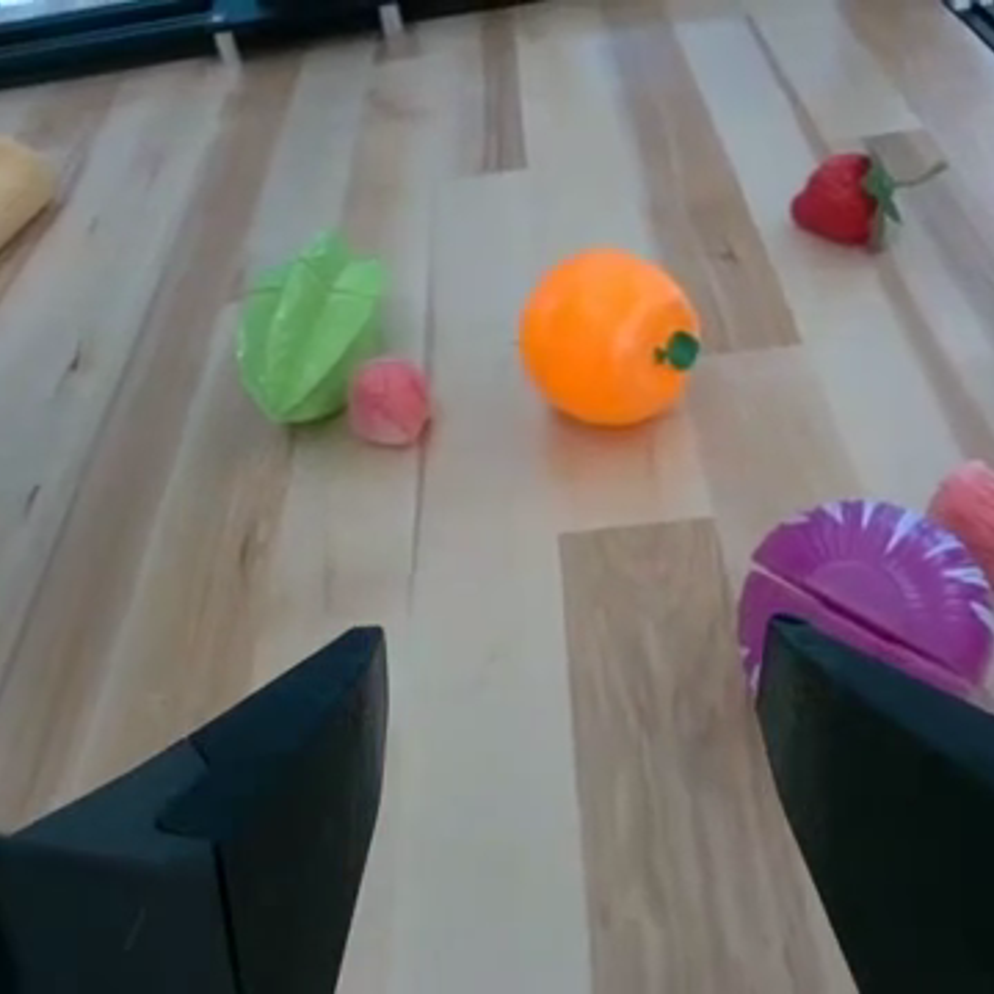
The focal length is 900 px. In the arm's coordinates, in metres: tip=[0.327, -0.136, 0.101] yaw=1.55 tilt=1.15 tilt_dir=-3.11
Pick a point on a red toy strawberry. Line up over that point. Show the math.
Red toy strawberry: pixel (846, 208)
Going straight down, the gripper lands at: (587, 974)
Gap right in the image ≈ 0.117 m
Gap up in the image ≈ 0.249 m
Image right, in the arm's axes = (cos(yaw), sin(yaw)) = (cos(1.55), sin(1.55)) = (0.021, 1.000)
Image up, in the arm's axes = (-sin(yaw), cos(yaw)) = (-1.000, 0.021)
Move = gap right × image right + gap up × image up = 0.117 × (0.021, 1.000) + 0.249 × (-1.000, 0.021) = (-0.247, 0.122) m
Goal = tip + move = (0.327, -0.136) + (-0.247, 0.122) = (0.080, -0.014) m
Distance to move = √((-0.247)² + 0.122²) = 0.275 m
Already lined up (within 0.02 m)? 0.275 ≥ 0.02, so no
